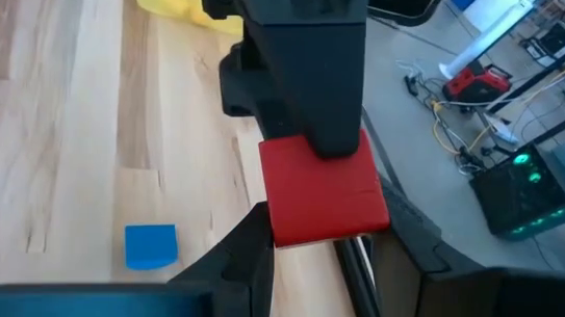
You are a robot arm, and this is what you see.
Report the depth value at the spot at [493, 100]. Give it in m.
It's roughly 3.116 m from the lens.
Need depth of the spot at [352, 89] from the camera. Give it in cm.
About 9.4 cm from the camera.
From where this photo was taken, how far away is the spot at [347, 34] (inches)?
Somewhere near 3.7 in.
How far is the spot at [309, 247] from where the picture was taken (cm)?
It's roughly 36.7 cm from the lens.
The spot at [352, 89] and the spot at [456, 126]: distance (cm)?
Close to 317.0 cm.
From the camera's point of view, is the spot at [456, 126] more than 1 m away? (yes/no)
Yes.
